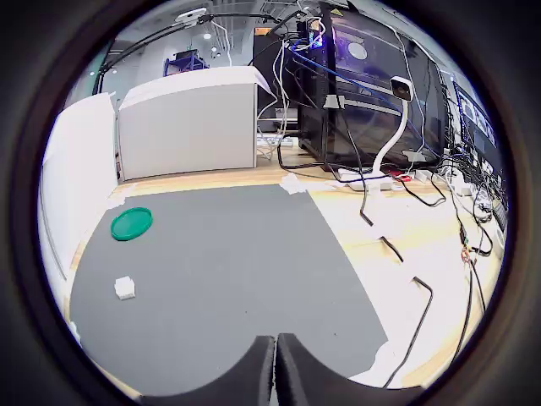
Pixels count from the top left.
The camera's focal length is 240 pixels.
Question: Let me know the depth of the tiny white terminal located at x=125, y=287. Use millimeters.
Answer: 190 mm

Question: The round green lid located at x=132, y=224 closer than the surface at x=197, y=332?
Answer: no

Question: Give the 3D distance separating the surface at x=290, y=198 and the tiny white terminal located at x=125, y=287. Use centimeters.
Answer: 29.0 cm

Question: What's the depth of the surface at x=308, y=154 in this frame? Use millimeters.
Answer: 602 mm

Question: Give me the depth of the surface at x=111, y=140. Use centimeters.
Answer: 38.3 cm

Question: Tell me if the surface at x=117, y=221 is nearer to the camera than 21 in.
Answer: yes

